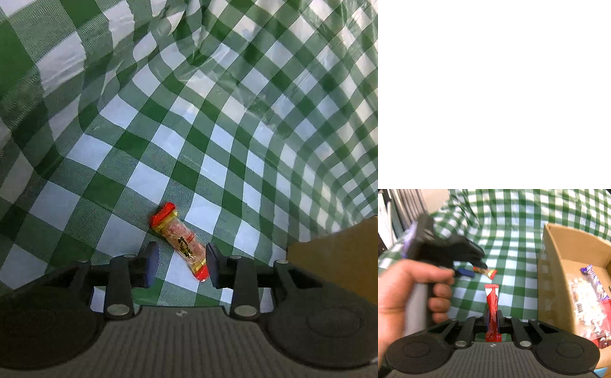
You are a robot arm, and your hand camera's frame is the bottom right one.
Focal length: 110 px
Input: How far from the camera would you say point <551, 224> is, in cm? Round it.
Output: 21cm
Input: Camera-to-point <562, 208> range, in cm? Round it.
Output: 29cm
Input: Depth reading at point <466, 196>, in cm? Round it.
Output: 35cm
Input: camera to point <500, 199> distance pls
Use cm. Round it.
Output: 34cm
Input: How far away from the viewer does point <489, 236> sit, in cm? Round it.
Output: 43cm
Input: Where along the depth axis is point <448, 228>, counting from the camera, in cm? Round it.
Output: 32cm
